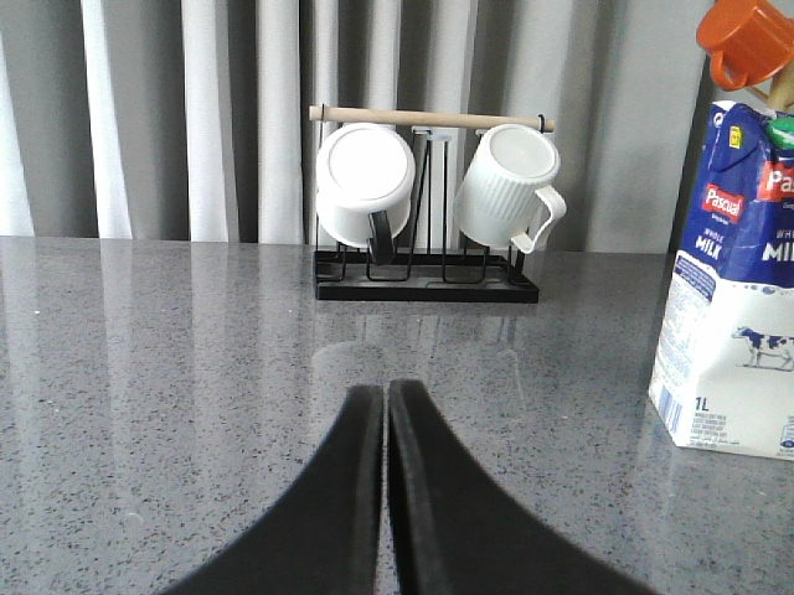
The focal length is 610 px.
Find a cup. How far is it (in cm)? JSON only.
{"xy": [505, 191], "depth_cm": 55.5}
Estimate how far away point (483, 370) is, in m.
0.459
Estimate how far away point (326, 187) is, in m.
0.521
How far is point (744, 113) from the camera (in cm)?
34.8
